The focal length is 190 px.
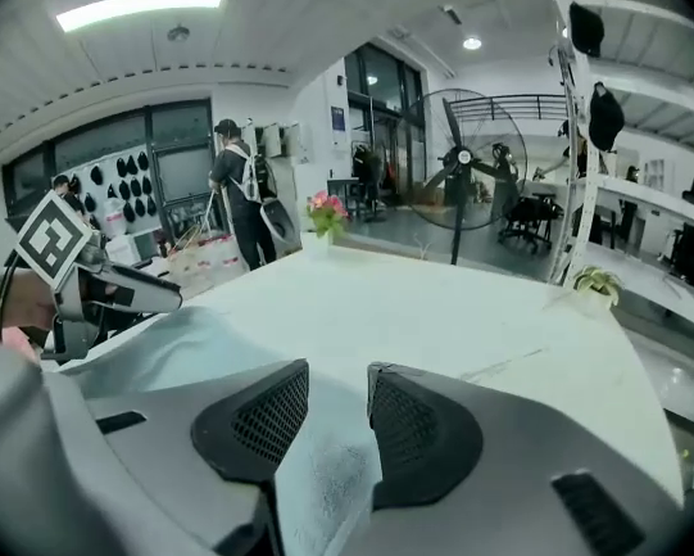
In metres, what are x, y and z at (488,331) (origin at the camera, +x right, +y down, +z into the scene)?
(0.175, 0.068, 0.209)

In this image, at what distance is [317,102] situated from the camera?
2.577m

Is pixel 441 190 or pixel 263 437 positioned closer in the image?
pixel 263 437

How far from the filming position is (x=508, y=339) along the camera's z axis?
19.2 cm

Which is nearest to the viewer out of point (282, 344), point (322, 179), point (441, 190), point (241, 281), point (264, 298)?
point (282, 344)

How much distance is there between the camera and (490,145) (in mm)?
768

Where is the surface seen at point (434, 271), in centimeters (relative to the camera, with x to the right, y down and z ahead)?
(17.3, -1.2, 36.8)

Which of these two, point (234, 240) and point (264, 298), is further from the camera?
point (234, 240)

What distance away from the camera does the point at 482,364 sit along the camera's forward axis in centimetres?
17.0

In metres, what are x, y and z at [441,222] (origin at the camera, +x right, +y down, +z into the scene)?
(0.549, -0.313, 1.033)

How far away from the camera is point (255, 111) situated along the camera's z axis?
2088mm

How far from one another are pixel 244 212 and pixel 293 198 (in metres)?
1.137

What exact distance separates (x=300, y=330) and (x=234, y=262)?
2.457 meters

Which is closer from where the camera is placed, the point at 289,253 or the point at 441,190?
the point at 441,190

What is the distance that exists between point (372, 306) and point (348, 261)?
0.180 meters

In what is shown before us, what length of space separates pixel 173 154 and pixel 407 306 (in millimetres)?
3457

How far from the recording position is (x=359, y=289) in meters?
0.325

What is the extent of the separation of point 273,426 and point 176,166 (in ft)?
11.235

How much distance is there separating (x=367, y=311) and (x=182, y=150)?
3.412 metres

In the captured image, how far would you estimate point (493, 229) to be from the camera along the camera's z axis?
2.388 meters

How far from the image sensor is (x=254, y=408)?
0.212 ft

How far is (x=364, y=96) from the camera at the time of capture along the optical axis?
3341mm

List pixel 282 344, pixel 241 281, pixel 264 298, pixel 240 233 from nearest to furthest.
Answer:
pixel 282 344 < pixel 264 298 < pixel 241 281 < pixel 240 233
